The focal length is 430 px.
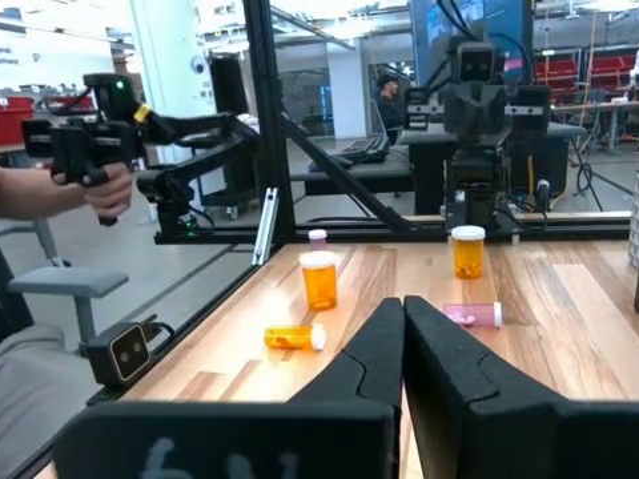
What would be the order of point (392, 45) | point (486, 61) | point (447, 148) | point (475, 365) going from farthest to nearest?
point (392, 45)
point (447, 148)
point (486, 61)
point (475, 365)

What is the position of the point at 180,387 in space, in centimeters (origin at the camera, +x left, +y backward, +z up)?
(13.3, -43.3, -14.3)

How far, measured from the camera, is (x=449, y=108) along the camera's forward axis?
1.735ft

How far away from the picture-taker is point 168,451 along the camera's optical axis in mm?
36

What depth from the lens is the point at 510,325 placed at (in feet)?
1.52

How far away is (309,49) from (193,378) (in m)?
3.96

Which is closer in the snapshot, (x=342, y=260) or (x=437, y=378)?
(x=437, y=378)

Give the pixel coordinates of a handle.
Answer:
(89,166)

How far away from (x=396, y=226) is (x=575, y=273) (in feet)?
1.04

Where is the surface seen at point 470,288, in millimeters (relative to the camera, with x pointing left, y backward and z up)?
(-204, -564, -65)

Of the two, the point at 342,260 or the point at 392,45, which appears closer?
the point at 342,260

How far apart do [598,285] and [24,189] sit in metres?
0.79

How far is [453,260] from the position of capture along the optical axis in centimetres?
66.7

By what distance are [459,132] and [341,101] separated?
3690 millimetres

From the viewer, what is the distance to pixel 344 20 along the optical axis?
3981mm

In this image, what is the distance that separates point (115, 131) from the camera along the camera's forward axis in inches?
22.59

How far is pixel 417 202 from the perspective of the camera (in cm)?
118.5

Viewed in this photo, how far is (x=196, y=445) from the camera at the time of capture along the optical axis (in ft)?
0.12
